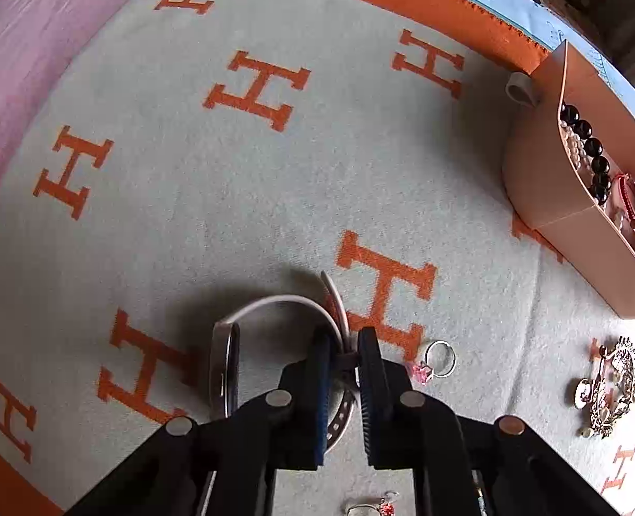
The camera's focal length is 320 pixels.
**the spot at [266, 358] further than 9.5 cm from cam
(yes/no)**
Yes

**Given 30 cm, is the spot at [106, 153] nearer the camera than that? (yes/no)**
Yes

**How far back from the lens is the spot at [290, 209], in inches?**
5.3 in

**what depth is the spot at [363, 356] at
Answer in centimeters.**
10.2 cm

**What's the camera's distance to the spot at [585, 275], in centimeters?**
14.5 cm

